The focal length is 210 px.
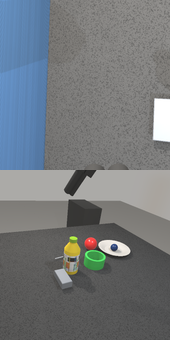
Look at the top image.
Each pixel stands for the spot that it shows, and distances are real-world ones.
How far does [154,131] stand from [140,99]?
0.077 m

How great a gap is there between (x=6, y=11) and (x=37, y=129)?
0.978 feet

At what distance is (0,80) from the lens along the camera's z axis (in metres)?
0.467

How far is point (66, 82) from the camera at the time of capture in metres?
0.530

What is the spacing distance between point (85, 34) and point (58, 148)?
0.288 metres

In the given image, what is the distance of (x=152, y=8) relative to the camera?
445 millimetres

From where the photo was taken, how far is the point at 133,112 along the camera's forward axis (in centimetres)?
45.0

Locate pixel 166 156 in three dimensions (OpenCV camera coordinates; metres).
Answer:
(0.167, 0.146, 0.414)

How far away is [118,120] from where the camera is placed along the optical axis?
464 mm

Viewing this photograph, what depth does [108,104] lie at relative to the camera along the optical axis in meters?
0.477

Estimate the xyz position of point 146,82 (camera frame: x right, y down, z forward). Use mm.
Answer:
(131, -4, 441)

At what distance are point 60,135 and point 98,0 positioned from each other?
0.341 meters

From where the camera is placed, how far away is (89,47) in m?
0.508

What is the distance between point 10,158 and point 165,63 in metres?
0.399

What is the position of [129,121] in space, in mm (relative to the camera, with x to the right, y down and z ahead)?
(98, 80, 453)

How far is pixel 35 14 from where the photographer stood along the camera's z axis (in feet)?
1.861

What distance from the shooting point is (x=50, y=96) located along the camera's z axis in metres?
0.549

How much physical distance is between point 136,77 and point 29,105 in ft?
0.909
